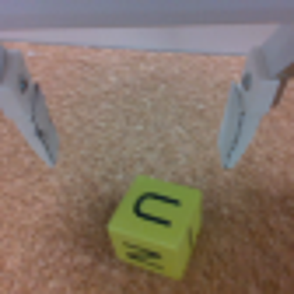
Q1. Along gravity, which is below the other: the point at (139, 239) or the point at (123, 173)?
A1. the point at (123, 173)

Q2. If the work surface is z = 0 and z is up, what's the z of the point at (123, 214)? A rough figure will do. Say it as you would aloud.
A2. three centimetres

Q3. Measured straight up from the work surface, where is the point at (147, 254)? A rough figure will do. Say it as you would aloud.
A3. two centimetres

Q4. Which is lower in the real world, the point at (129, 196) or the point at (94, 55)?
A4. the point at (94, 55)

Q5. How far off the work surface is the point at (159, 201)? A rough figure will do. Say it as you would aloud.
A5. three centimetres

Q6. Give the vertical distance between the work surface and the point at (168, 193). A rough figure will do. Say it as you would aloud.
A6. three centimetres

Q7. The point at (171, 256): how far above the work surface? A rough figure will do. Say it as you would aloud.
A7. three centimetres

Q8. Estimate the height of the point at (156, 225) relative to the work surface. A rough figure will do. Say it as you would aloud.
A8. three centimetres

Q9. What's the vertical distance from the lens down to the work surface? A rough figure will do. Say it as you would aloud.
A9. nineteen centimetres

